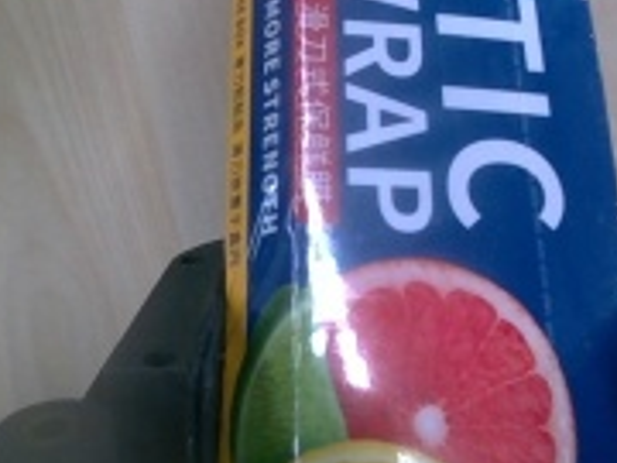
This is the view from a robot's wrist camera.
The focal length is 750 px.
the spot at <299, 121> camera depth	75 mm
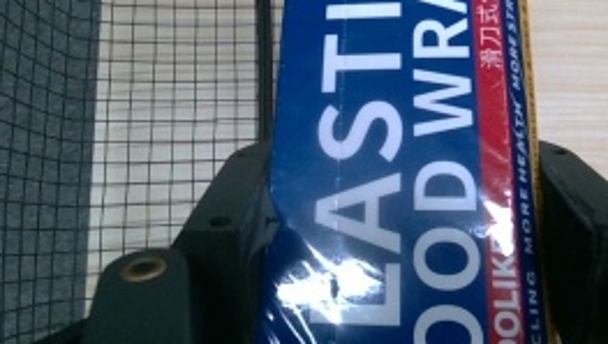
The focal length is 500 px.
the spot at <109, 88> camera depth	350 mm
